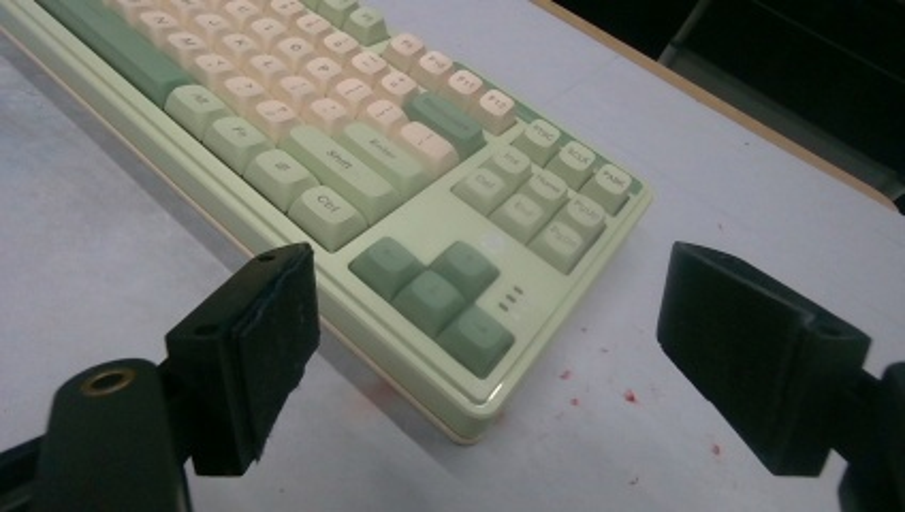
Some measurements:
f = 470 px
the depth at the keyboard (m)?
0.186

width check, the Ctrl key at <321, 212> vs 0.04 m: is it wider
No.

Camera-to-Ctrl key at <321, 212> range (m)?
0.157

